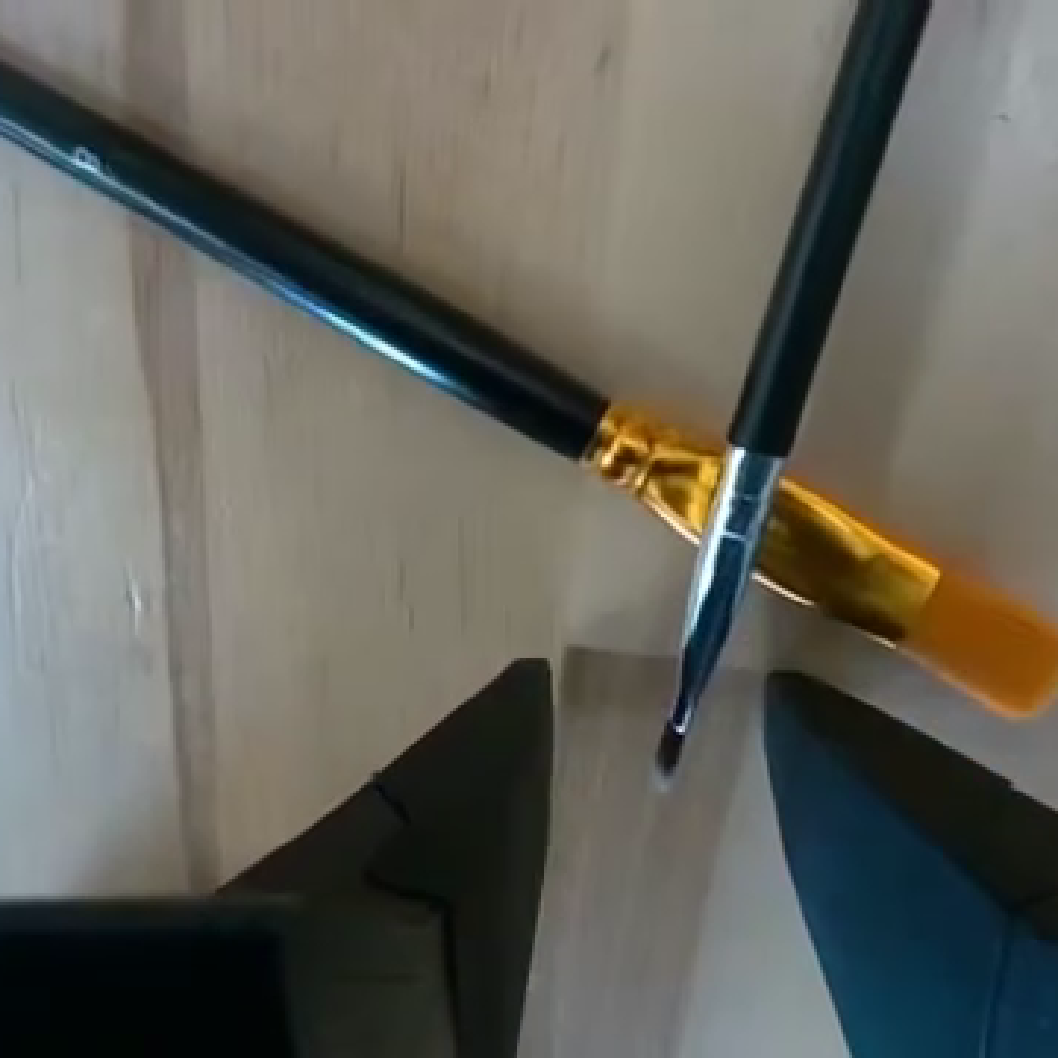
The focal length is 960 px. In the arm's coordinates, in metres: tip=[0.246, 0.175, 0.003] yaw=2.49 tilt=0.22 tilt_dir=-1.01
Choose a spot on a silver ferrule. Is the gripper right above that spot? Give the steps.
Silver ferrule: pixel (727, 556)
Going straight down, the gripper lands at: (663, 704)
Gap right in the image ~ 0.007 m
Gap up in the image ~ 0.020 m
Image right, in the arm's axes = (cos(yaw), sin(yaw)) = (cos(2.49), sin(2.49)) = (-0.795, 0.606)
Image up, in the arm's axes = (-sin(yaw), cos(yaw)) = (-0.606, -0.795)
Move = gap right * image right + gap up * image up = 0.007 * (-0.795, 0.606) + 0.020 * (-0.606, -0.795) = (-0.018, -0.012) m
New position = tip + move = (0.246, 0.175) + (-0.018, -0.012) = (0.228, 0.163) m
Distance to move = sqrt((-0.018)**2 + (-0.012)**2) = 0.022 m
Lined up (within 0.02 m)? 0.022 >= 0.02, so no
